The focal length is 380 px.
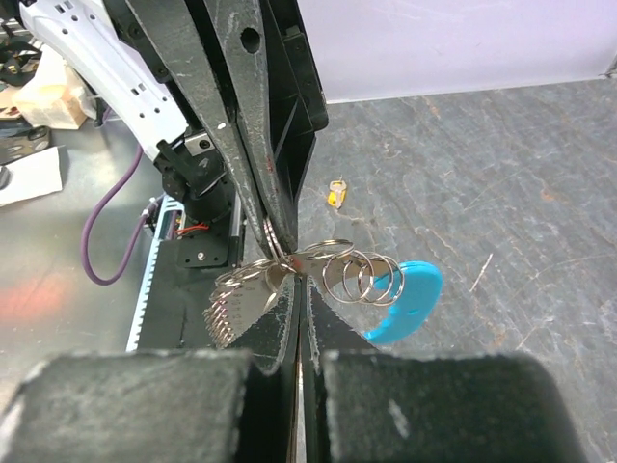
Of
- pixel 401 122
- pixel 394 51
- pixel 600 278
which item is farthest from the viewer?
pixel 394 51

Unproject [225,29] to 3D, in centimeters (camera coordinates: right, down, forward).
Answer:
(-3.0, -7.5, 13.9)

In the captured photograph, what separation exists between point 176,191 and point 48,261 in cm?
25.0

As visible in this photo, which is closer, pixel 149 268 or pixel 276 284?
pixel 276 284

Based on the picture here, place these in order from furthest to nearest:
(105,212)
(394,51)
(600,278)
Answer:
(394,51) > (105,212) > (600,278)

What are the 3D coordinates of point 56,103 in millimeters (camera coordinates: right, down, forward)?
(-454, -233, 676)

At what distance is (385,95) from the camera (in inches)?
27.90

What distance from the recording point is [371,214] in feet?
1.788

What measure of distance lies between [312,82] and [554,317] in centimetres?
41.7

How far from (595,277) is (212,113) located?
1.678 ft

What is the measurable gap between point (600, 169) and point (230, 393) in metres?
0.695

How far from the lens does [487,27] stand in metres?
0.672

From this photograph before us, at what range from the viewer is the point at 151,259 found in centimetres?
53.2

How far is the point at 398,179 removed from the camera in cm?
57.9

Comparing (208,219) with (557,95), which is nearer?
(208,219)

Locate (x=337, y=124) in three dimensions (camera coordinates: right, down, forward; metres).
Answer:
(0.055, -0.190, 0.668)

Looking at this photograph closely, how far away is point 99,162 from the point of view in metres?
0.665

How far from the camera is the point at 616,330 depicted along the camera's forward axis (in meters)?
0.420

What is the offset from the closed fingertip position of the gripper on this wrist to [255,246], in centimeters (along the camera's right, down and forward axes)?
(-7.0, -0.1, 38.4)

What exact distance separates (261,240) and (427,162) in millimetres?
508

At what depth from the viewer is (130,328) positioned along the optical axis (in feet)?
1.561

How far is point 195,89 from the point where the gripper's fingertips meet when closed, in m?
0.086

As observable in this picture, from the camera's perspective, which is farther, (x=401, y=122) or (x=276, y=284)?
(x=401, y=122)

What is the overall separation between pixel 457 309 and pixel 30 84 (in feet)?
2.667

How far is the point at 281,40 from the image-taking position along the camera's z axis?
6.37 inches

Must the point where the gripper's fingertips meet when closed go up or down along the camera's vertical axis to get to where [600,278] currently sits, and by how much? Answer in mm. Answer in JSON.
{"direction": "down", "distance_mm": 35}

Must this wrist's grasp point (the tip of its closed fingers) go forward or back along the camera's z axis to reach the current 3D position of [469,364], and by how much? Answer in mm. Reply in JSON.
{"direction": "back", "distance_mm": 116}
